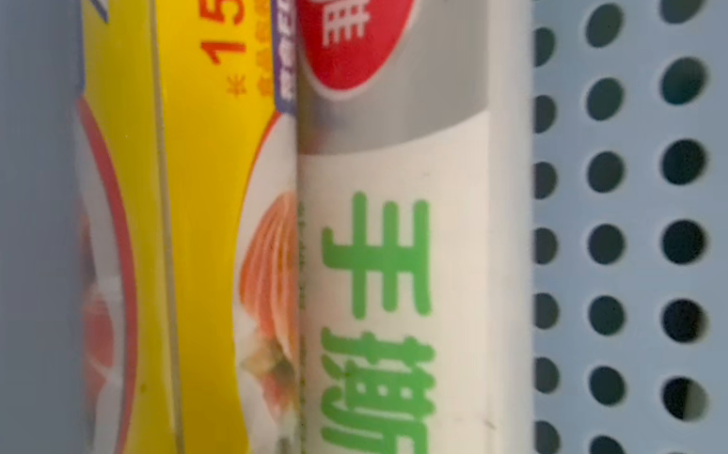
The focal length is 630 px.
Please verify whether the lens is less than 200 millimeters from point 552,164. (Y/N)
Y

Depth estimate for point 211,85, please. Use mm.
The depth is 94 millimeters.

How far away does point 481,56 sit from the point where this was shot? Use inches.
Approximately 4.5 inches.

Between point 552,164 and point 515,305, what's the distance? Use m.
Looks like 0.052 meters.

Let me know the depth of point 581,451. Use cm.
Somewhere near 14.9 centimeters.

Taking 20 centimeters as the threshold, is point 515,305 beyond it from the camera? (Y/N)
N

